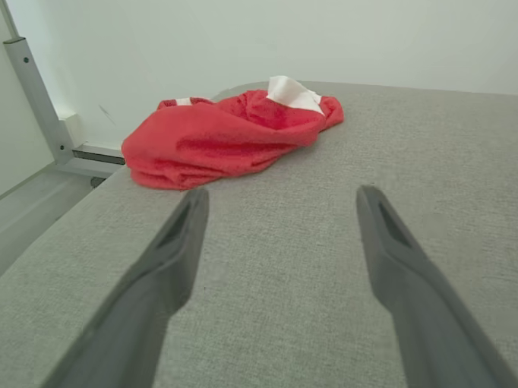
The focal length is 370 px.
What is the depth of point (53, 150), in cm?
88.1
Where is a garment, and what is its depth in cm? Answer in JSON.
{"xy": [201, 142], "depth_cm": 30.9}
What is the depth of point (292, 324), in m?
0.217
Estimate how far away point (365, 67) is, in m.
0.662
